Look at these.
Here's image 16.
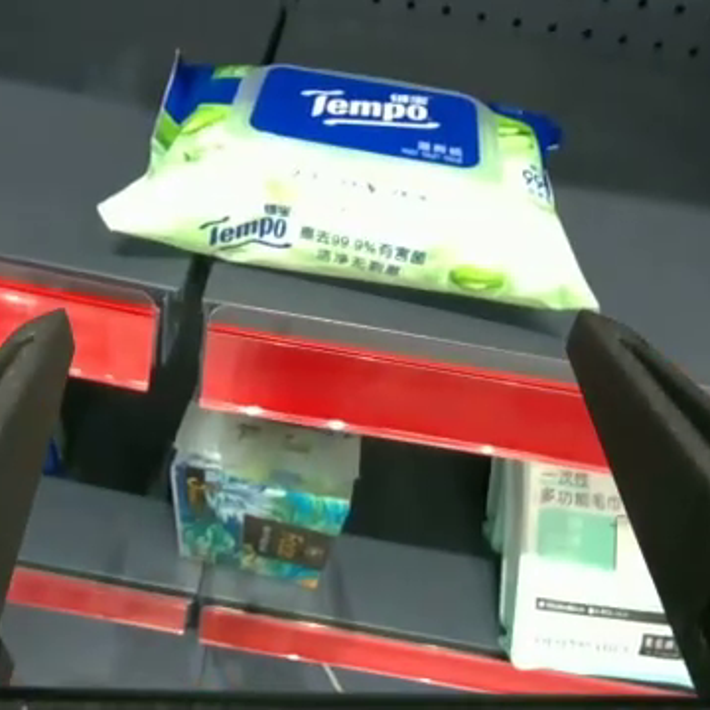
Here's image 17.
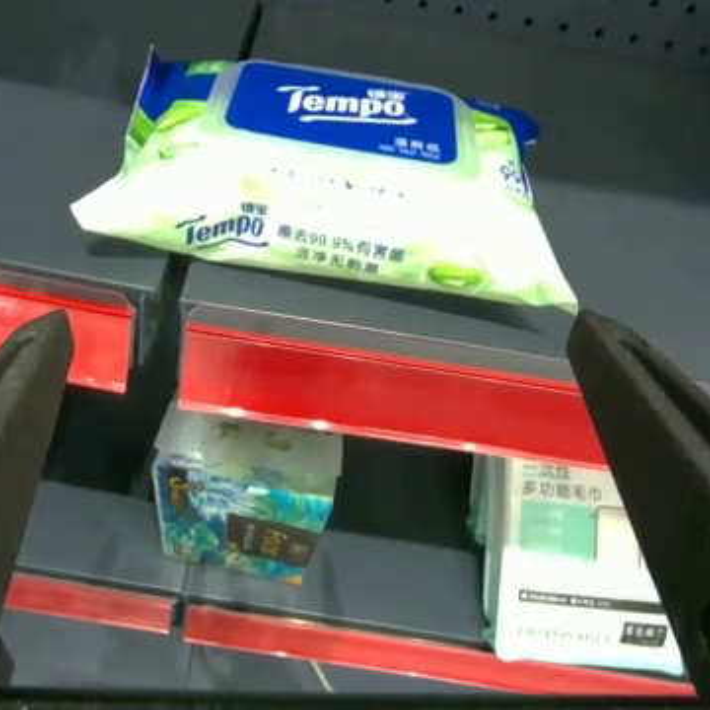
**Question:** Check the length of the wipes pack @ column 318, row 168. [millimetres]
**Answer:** 180

